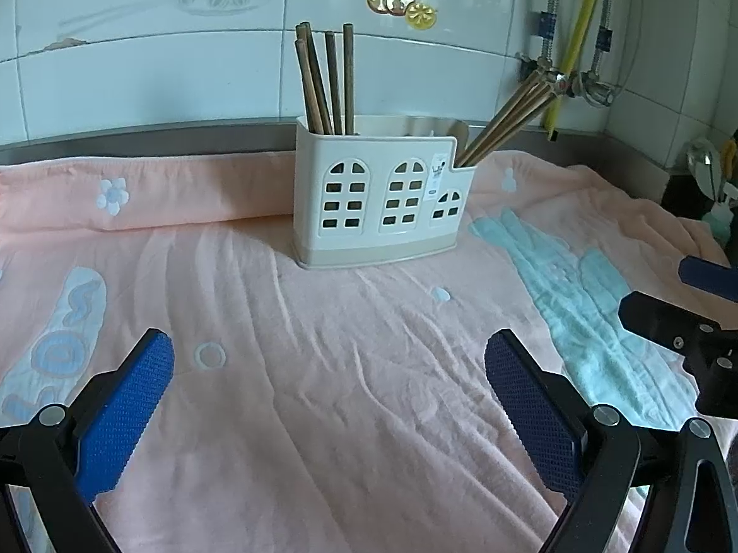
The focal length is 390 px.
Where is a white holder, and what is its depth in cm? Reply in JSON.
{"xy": [380, 193], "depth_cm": 36.7}
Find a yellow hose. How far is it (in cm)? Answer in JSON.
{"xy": [576, 36], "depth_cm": 47.6}
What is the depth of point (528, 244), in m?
0.469
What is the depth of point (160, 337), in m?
0.103
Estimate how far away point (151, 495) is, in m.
0.177
